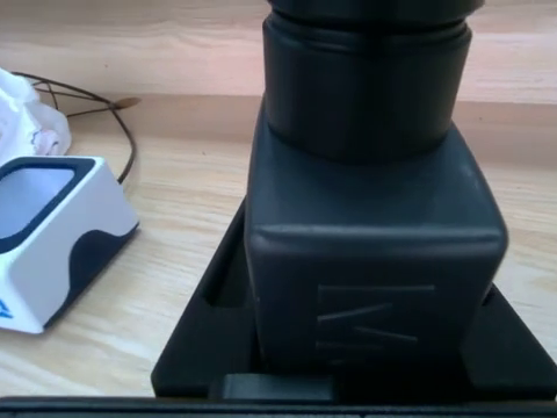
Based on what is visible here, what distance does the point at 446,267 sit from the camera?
53 mm

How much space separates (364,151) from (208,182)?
0.333 metres

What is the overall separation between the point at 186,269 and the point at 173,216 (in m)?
0.076

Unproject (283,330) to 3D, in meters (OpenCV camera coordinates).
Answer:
(0.001, 0.020, 0.063)

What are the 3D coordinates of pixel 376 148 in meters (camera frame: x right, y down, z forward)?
(0.016, -0.010, 0.060)

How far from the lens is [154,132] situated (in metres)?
0.504

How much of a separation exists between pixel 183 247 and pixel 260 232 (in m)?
0.264

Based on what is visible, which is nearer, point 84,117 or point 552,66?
point 552,66

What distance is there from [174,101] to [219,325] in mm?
551

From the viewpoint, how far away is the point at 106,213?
0.956ft

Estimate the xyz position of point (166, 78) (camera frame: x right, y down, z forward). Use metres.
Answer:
(-0.166, -0.195, 0.579)

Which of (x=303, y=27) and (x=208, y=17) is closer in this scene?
(x=303, y=27)

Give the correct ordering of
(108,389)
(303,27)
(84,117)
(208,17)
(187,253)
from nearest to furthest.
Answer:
(303,27) → (108,389) → (187,253) → (208,17) → (84,117)

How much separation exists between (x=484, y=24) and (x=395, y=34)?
1.256 ft

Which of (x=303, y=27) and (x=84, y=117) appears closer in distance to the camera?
(x=303, y=27)

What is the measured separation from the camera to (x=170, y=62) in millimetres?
558

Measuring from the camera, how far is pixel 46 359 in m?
0.242

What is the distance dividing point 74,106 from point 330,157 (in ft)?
2.222

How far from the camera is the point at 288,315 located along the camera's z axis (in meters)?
0.061

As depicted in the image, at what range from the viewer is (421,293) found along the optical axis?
5.6cm

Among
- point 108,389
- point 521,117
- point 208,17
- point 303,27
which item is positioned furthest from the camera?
point 208,17

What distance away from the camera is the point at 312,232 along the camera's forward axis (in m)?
0.052

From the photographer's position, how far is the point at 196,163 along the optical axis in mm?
418
